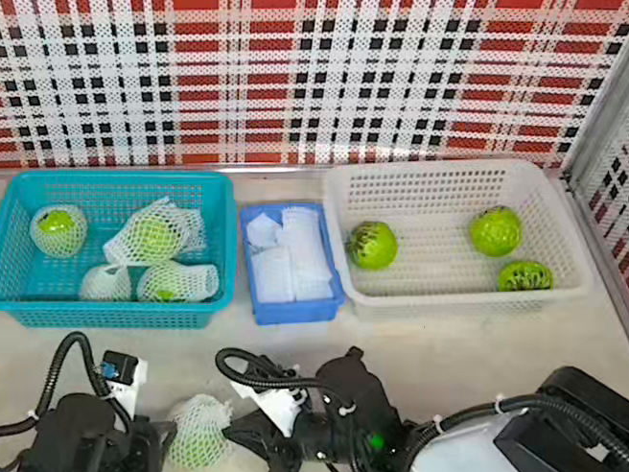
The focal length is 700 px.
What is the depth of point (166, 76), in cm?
113.5
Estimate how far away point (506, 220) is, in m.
1.064
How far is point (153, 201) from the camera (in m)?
1.030
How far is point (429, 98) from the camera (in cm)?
118.5
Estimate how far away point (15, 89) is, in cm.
115.2
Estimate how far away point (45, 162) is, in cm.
127.9
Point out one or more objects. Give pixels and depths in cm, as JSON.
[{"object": "teal plastic basket", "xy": [118, 248], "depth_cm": 99.7}]
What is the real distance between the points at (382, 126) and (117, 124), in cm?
46.3
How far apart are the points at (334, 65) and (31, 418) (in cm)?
75.1
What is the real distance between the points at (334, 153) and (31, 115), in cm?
53.9
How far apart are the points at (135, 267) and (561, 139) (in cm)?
77.9
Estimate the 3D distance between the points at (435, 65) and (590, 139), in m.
0.304
